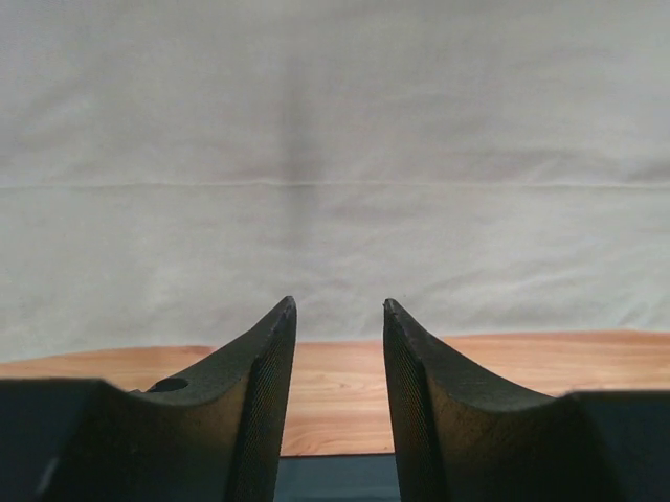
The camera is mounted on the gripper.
Say the depth of the surface at (430, 201). Report lengths in mm. Number only. 215
For this image, is the camera closer to the surface at (535, 195) or not, when compared with the surface at (316, 366)? Yes
Compare the surface at (264, 309) with the surface at (21, 121): which one is closer to the camera? surface at (21, 121)
distance camera the surface at (268, 69)
Report lengths in mm. Number only. 175
What's the camera depth reading for the surface at (277, 282) (mm)? Number only. 234
